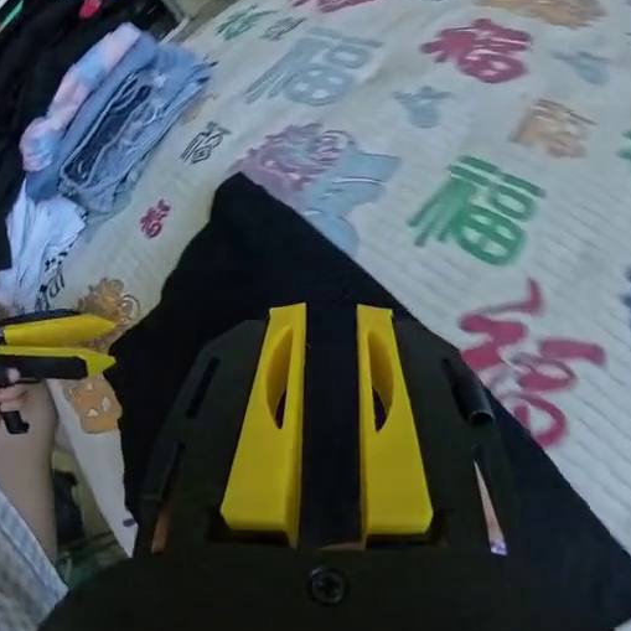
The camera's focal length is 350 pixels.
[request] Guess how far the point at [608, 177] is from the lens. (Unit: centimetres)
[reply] 21.8 cm
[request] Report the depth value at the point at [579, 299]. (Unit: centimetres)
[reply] 21.0 cm
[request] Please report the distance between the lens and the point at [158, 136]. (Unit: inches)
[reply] 16.5 in
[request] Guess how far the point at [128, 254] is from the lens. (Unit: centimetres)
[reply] 39.1 cm
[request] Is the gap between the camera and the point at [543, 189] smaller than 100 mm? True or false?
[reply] false
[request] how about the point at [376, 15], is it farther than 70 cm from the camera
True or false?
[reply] false
